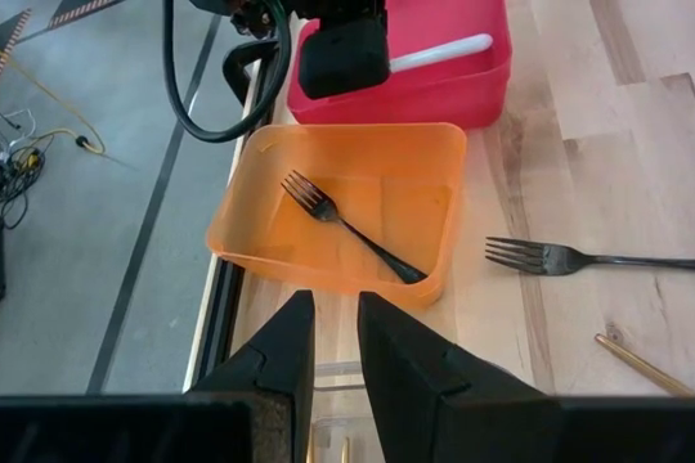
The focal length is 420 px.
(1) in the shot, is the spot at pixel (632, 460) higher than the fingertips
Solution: No.
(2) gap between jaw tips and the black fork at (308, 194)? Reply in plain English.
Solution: Something like 283 mm.
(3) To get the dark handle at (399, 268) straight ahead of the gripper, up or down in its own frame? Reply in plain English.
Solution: It's down.
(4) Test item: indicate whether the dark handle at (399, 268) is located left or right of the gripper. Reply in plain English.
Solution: Right.
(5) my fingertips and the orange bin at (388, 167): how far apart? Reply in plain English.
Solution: About 274 mm from the orange bin.
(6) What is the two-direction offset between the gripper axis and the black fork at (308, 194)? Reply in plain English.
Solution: Move the gripper 2 mm left and 41 mm down.
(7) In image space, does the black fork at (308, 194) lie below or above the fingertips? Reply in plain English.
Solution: The black fork at (308, 194) appears above the fingertips in the 2D image.
